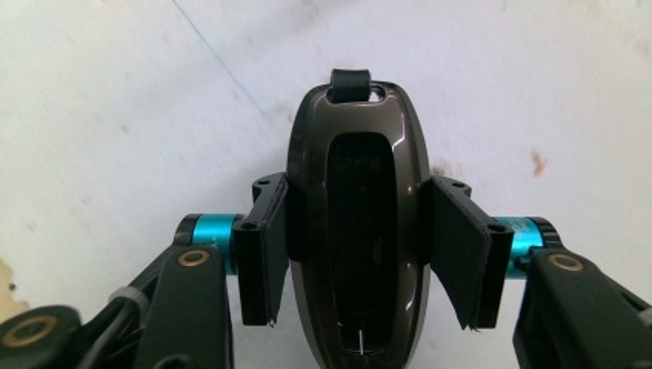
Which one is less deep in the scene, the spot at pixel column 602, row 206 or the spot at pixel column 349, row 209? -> The spot at pixel column 349, row 209 is closer.
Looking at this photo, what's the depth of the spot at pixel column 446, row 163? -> Estimated at 0.155 m.
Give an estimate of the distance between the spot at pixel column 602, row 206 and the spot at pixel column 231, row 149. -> 0.171 m
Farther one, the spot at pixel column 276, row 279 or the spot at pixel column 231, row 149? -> the spot at pixel column 231, row 149
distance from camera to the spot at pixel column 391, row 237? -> About 0.089 m from the camera.
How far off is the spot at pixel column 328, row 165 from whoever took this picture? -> Looks like 0.085 m.
